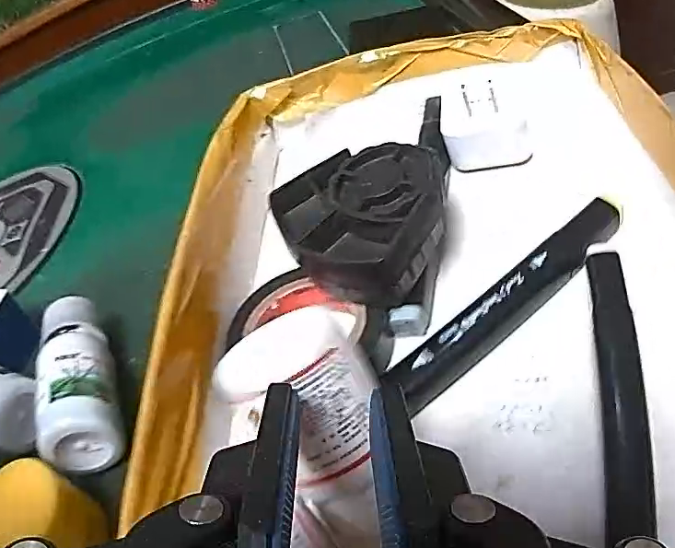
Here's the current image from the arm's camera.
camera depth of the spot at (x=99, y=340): 8.9 inches
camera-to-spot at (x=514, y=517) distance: 3.0 inches
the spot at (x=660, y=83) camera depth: 58.1 inches
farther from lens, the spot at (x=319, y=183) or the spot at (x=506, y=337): the spot at (x=319, y=183)
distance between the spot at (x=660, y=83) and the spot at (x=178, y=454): 70.6 inches
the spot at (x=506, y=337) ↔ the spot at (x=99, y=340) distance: 6.4 inches
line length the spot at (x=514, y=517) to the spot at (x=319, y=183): 6.4 inches
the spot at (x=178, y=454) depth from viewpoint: 6.6 inches
